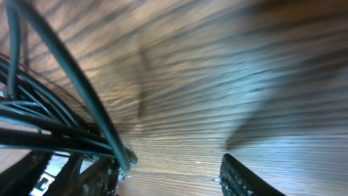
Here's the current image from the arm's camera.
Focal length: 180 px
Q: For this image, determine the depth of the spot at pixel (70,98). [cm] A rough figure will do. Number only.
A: 13
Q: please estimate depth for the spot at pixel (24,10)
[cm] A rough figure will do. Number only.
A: 7
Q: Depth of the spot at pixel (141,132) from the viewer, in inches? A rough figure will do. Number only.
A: 5
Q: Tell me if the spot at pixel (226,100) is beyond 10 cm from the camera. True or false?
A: False
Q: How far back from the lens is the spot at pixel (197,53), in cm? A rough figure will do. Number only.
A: 6
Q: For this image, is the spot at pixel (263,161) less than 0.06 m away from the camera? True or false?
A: False
